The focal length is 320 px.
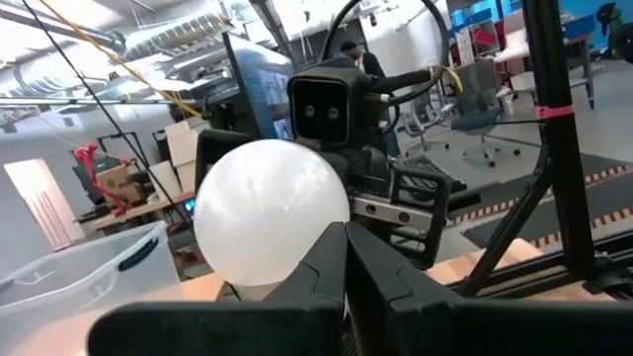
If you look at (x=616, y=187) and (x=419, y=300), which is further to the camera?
(x=616, y=187)

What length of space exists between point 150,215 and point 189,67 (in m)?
3.706

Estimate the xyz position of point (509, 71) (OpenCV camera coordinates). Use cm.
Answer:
(301.9, -174.1, 502.7)

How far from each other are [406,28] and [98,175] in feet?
16.738

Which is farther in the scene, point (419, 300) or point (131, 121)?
point (131, 121)

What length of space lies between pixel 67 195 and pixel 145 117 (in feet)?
5.182

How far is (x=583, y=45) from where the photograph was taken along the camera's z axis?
387.2cm

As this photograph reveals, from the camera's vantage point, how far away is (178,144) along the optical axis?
7.184 feet

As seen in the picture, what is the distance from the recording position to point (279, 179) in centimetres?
12.9

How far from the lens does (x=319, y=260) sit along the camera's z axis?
7.4 cm

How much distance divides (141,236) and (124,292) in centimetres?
19.0

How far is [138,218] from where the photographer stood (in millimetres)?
2326

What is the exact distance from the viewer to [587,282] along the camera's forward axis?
556 mm

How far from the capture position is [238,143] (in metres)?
0.253

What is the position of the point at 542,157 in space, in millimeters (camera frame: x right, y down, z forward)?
(373, -40, 530)

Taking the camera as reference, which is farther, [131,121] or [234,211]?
[131,121]

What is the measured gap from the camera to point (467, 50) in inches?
197.36

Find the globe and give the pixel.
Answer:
(308, 246)
